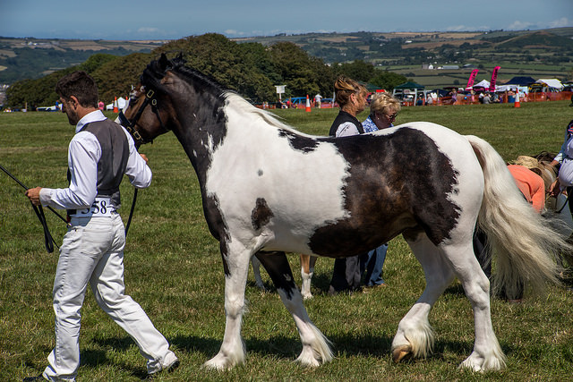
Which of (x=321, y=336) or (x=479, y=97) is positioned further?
(x=479, y=97)

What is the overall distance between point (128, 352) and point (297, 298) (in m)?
1.70

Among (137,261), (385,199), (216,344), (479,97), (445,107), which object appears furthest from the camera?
(479,97)

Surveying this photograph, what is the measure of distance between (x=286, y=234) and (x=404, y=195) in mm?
1005

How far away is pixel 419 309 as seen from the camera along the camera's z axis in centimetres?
506

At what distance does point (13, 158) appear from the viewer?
67.6ft

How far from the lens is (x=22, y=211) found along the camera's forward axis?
1200 centimetres

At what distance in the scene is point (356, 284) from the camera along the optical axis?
7379mm

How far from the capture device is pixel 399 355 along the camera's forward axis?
499cm

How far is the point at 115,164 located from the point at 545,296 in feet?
13.1

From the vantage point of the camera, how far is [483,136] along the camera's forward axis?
80.9 ft

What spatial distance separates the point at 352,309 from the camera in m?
6.62

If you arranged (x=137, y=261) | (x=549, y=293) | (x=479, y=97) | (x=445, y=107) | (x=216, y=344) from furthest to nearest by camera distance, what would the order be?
(x=479, y=97)
(x=445, y=107)
(x=137, y=261)
(x=549, y=293)
(x=216, y=344)

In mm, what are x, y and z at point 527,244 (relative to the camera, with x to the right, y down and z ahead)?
(2081, 463, 4922)

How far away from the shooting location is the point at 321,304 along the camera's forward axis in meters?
6.81

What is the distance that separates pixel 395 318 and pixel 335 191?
2.44 m

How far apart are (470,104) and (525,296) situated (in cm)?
5284

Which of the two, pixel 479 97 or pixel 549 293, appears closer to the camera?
pixel 549 293

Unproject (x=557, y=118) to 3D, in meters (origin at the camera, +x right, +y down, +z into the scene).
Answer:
(15.08, -4.04, 31.78)

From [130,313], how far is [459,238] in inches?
106

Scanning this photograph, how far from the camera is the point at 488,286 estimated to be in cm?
467

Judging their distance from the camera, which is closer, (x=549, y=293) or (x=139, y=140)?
(x=139, y=140)

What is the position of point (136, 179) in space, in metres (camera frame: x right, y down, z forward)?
(-1.21, -0.09, 4.61)
